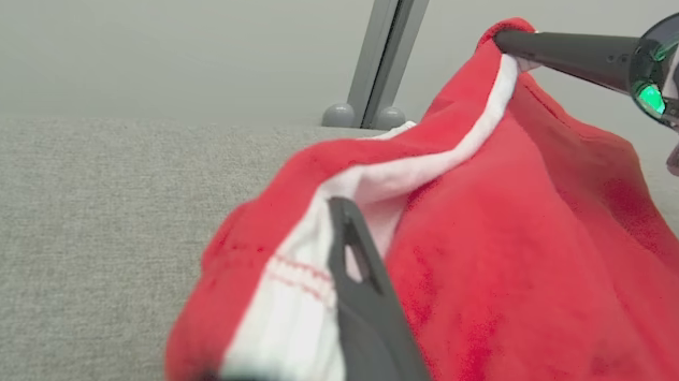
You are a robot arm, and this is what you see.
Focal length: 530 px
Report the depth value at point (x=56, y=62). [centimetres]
It's about 53.9 cm away.
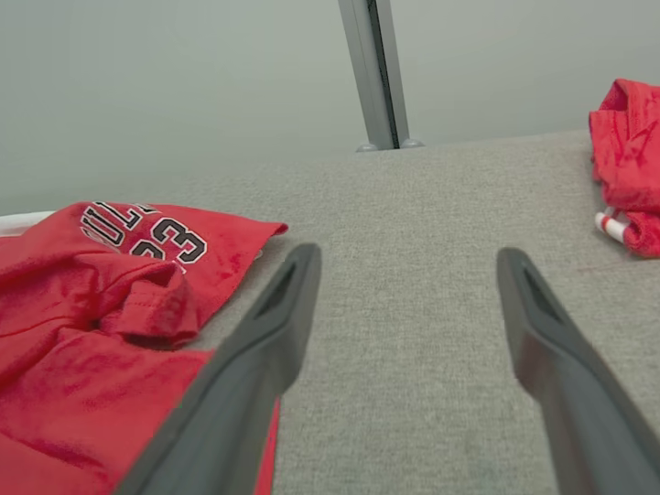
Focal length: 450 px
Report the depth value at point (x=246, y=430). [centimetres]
It's about 7.0 cm away.
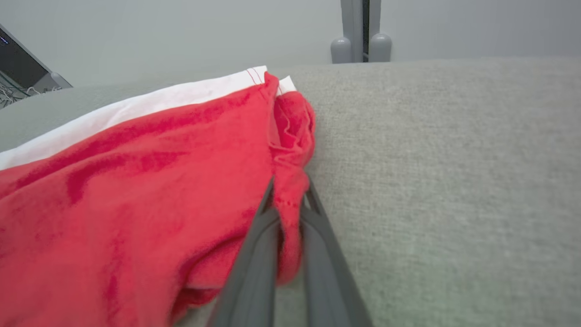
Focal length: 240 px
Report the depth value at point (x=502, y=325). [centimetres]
It's about 8.6 cm away.
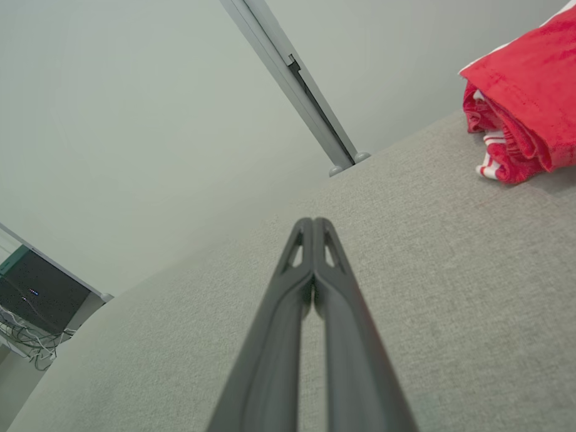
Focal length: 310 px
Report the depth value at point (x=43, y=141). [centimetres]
It's about 80.3 cm away.
